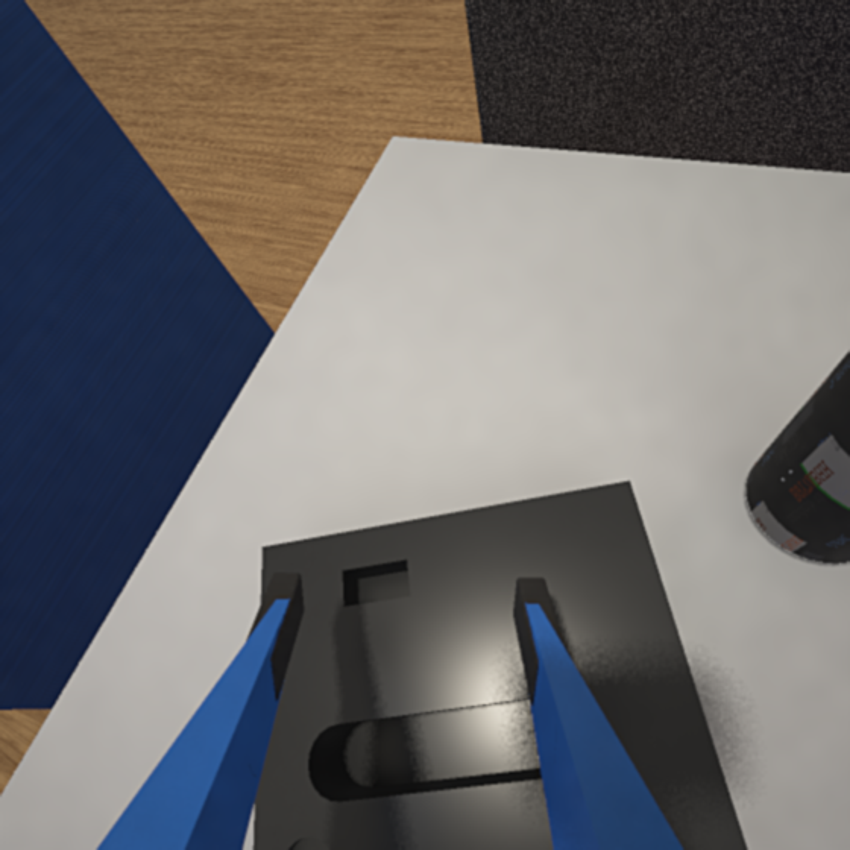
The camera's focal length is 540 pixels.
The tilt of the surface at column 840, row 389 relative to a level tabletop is 90°.
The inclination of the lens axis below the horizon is 60°.
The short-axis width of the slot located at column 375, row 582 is 14 millimeters.
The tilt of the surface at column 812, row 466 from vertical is 0°.
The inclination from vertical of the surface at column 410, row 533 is 90°.
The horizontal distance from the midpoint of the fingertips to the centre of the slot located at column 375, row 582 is 26 millimeters.
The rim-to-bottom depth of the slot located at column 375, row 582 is 18 millimeters.
